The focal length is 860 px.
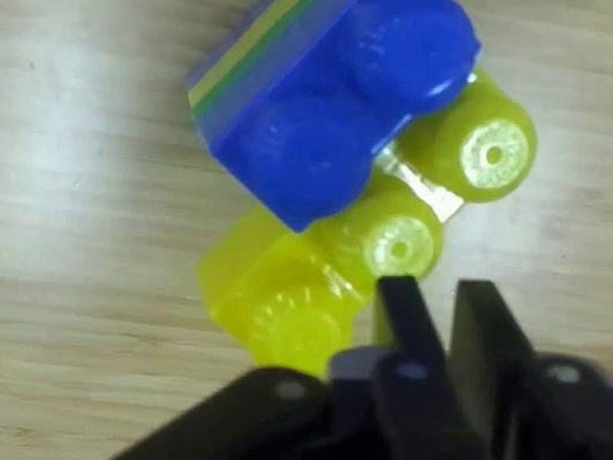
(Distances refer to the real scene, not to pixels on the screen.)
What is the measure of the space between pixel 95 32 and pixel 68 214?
0.227 feet

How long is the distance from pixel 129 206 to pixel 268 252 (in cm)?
11.8

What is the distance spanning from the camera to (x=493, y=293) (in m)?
0.159

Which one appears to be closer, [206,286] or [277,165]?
[277,165]

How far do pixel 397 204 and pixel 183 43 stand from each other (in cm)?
13.8

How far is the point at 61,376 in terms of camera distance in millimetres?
343

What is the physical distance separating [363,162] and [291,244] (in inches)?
1.56

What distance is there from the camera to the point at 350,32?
185 millimetres

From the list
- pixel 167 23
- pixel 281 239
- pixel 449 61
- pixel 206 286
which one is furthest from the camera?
pixel 167 23

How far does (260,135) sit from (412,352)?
0.074 m

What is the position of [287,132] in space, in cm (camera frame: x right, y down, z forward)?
(-0.4, -2.1, 18.8)

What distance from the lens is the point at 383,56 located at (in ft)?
0.604

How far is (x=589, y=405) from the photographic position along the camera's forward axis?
0.390ft

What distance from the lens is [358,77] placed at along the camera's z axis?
0.620ft

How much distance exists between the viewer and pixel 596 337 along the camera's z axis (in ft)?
1.242

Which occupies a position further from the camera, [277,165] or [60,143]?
[60,143]

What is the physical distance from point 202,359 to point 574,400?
246 millimetres

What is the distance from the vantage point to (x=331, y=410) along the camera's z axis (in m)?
0.122

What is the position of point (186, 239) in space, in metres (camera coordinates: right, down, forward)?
(-0.047, 0.004, 0.335)

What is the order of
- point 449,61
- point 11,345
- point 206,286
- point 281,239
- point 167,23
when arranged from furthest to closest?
point 11,345
point 167,23
point 206,286
point 281,239
point 449,61

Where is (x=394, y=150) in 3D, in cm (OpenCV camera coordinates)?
(2.2, -2.0, 21.5)

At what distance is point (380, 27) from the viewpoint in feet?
0.599

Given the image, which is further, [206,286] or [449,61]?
[206,286]
